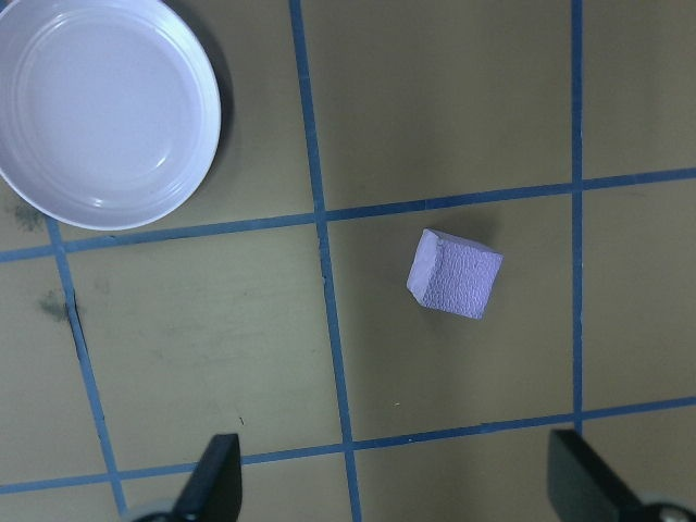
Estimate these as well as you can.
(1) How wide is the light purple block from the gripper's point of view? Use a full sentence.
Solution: The width of the light purple block is 74 mm.
